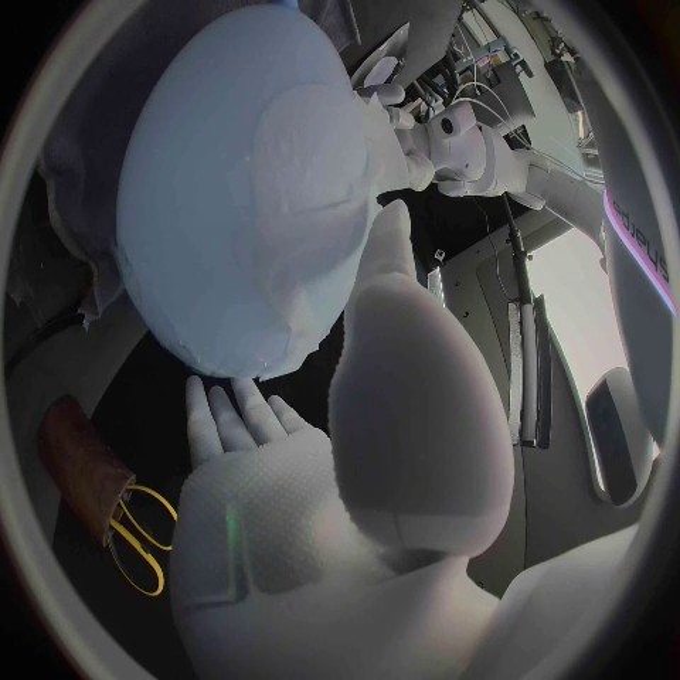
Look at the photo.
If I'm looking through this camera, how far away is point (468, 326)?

Maybe 5.7 feet.

